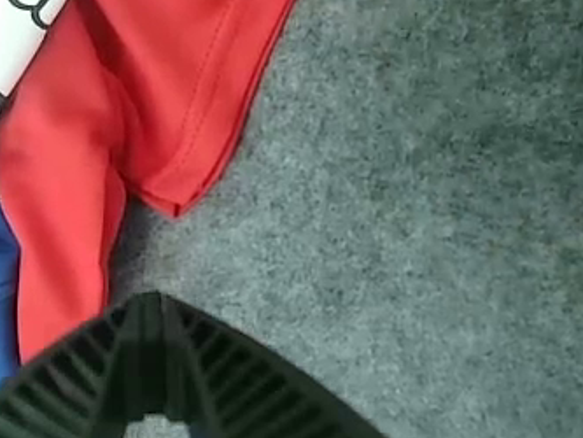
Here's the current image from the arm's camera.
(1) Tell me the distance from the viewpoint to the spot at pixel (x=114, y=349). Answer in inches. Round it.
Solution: 5 inches
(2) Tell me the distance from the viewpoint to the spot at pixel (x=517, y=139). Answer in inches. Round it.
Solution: 10 inches
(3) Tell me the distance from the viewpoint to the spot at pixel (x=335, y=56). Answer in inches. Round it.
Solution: 10 inches
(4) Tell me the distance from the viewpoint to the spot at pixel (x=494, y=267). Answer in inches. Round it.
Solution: 10 inches
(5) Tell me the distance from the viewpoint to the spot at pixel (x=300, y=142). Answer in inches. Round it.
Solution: 10 inches
